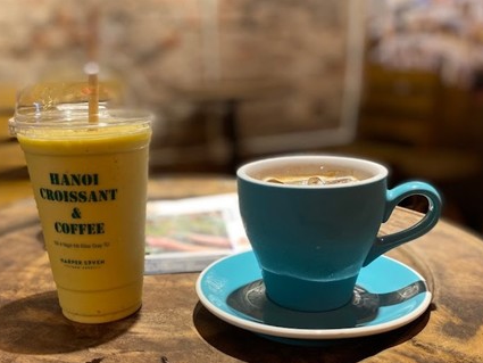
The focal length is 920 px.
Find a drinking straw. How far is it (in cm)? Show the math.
Position in the image: (92, 91)
Opposite edges: (92, 62), (93, 122)
Size in the image = √((93 - 92)² + (122 - 62)²) = 60 px
Physical size ≈ 4.1 cm
Distance = focal length · physical size / size in the image = 920 · 4.1 / 60 = 62.9 cm
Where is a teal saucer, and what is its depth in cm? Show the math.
Position in the image: (357, 318)
Opposite edges: (198, 295), (427, 304)
Size in the image = √((427 - 198)² + (304 - 295)²) = 229 px
Physical size ≈ 16.1 cm
Distance = focal length · physical size / size in the image = 920 · 16.1 / 229 = 64.7 cm
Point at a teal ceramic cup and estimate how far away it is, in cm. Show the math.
Position in the image: (321, 224)
Opposite edges: (250, 240), (439, 199)
Size in the image = √((439 - 250)² + (240 - 199)²) = 193 px
Physical size ≈ 13.0 cm
Distance = focal length · physical size / size in the image = 920 · 13.0 / 193 = 62.0 cm
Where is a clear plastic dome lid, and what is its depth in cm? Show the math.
Position in the image: (71, 108)
Opposite edges: (15, 107), (149, 113)
Size in the image = √((149 - 15)² + (113 - 107)²) = 134 px
Physical size ≈ 9.3 cm
Distance = focal length · physical size / size in the image = 920 · 9.3 / 134 = 63.9 cm
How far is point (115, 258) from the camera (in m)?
0.64
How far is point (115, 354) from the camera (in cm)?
61.6
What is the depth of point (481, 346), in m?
0.61
